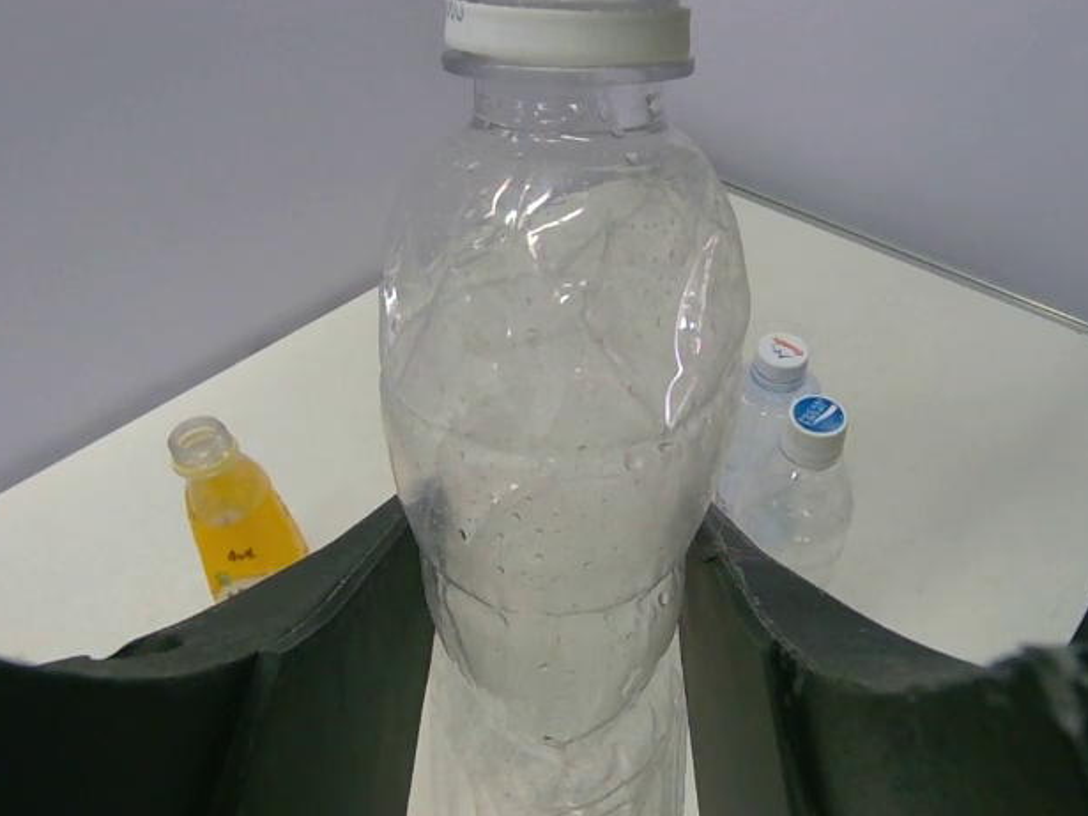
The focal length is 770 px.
Poking the bottle near (248, 537) so it drifts away from the cap near (816, 431): left or right side, as the camera sees it?

Right.

If the frame were rotated by two half-turns, where would the bottle near (248, 537) sit relative to the cap near (816, 431), left or right?

Left.

